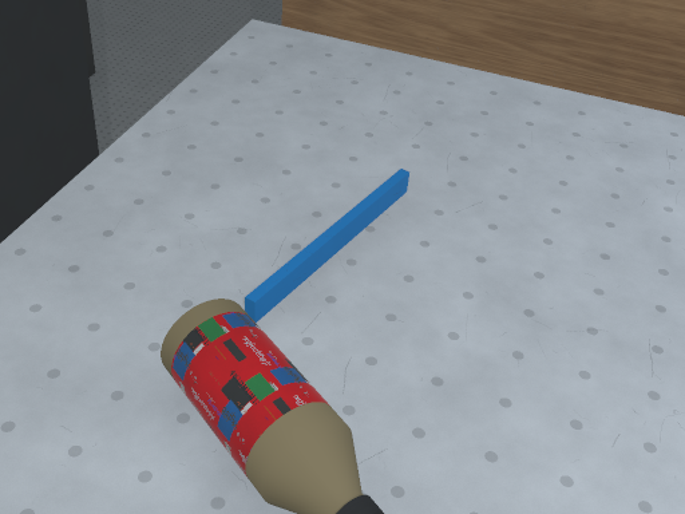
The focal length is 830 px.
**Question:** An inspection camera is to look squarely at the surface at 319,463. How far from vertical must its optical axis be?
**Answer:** 31 deg

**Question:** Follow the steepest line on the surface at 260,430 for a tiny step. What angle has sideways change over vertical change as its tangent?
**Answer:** 49 deg

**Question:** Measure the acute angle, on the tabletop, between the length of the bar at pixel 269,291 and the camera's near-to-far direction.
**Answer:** 31 deg

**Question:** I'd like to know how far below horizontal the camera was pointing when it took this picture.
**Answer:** 40 deg

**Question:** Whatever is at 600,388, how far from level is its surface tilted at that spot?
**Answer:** 0 deg

